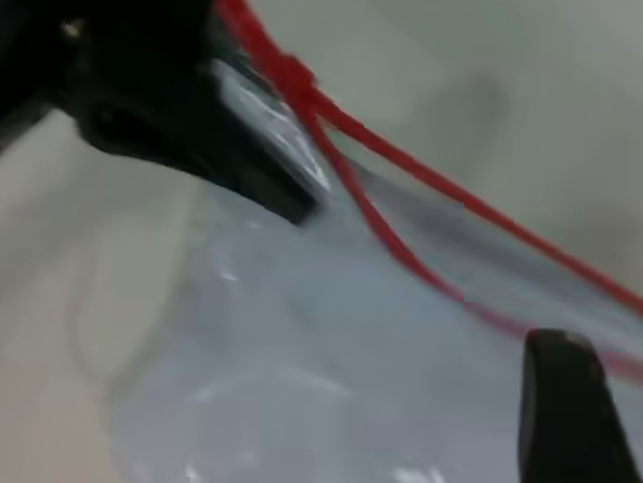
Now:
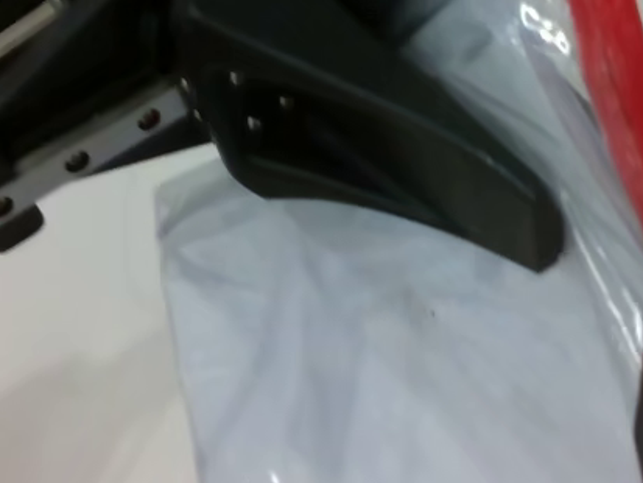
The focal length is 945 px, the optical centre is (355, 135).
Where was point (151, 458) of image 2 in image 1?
[42, 330]
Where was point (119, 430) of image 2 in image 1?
[9, 314]
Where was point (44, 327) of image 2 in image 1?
out of view
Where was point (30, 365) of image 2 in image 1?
out of view
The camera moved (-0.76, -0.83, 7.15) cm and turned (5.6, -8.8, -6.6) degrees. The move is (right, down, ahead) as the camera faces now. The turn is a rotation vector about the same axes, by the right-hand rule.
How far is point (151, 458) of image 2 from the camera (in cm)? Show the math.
In image 1: (42, 330)
Lens distortion: small
Corrected for the turn = (42, 330) rotated by (-5.6, 8.8, 6.6) degrees = (166, 390)
Shift in y = 390 - 458 = -68 px
Pixels from centre = 390 - 135 = 255 px
Depth = (focal length * move down - pixels from centre * move ahead) / shift = (945 * (-0.83) - 255 * 7.15) / (-68) = (-784.35 - 1823.25) / (-68) = -2607.6 / (-68) = 38.3 cm
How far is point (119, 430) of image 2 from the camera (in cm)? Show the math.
In image 1: (9, 314)
Lens distortion: small
Corrected for the turn = (9, 314) rotated by (-5.6, 8.8, 6.6) degrees = (138, 369)
Shift in y = 369 - 430 = -61 px
Pixels from centre = 369 - 135 = 234 px
Depth = (focal length * move down - pixels from centre * move ahead) / shift = (945 * (-0.83) - 234 * 7.15) / (-61) = (-784.35 - 1673.1) / (-61) = -2457.45 / (-61) = 40.3 cm
